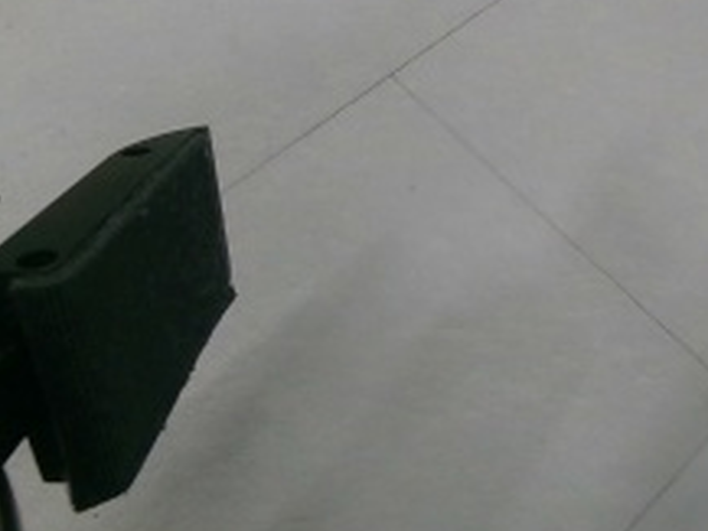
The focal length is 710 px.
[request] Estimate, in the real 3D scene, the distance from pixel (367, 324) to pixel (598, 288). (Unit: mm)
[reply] Straight line: 43 millimetres.
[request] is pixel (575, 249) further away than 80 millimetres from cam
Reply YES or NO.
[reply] YES
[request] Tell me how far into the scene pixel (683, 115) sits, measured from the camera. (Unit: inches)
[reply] 5.4 inches.
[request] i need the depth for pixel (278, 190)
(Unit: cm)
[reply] It's about 13.9 centimetres away.
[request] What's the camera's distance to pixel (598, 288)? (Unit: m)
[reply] The camera is 0.125 metres from pixel (598, 288).
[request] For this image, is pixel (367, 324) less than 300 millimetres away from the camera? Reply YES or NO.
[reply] YES
